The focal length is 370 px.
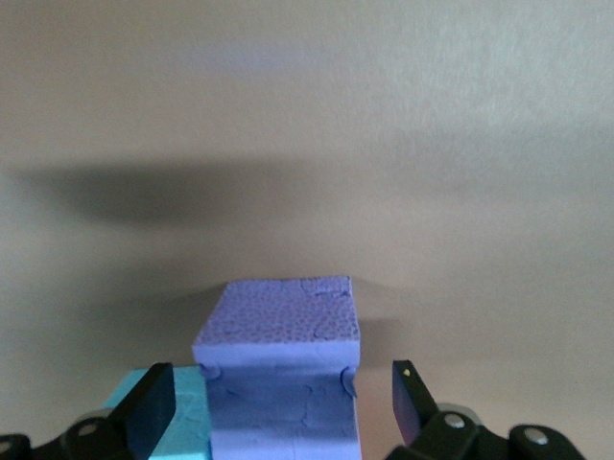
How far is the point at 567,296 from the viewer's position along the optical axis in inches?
7.17

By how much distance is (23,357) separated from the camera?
0.677 ft

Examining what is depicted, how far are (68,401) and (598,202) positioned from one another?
0.977ft

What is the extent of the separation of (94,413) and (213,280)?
0.083 metres

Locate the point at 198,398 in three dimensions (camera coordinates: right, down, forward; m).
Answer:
(-0.052, 0.078, 0.173)

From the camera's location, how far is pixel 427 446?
0.300 feet

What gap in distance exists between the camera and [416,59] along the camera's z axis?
0.158 meters

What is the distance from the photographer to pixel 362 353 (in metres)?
0.195

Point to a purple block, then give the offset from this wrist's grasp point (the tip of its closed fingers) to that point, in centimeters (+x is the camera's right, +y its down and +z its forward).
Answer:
[279,336], offset (0.0, -2.2, -3.0)

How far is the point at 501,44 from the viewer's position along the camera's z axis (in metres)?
0.155

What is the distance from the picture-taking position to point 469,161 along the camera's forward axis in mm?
168

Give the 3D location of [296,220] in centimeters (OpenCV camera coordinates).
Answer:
(-0.6, -0.5, 17.9)

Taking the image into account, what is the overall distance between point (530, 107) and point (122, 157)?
0.187 metres

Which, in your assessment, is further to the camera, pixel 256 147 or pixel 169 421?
pixel 256 147

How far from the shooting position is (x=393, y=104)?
0.163 m

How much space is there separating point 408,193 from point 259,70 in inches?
3.41

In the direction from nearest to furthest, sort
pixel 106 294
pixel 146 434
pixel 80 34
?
pixel 146 434, pixel 80 34, pixel 106 294
